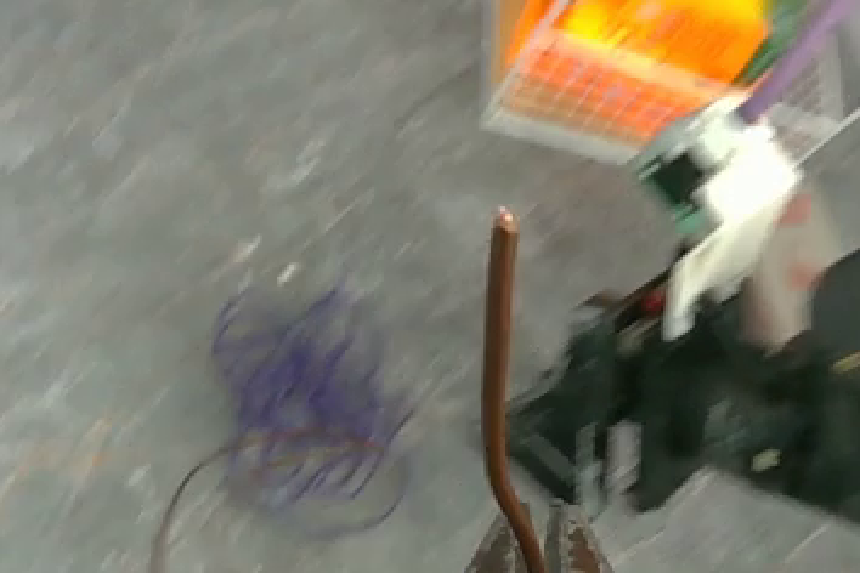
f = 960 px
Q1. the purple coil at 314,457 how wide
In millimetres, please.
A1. 85 millimetres wide.

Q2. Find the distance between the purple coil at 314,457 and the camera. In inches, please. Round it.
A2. That's 19 inches.

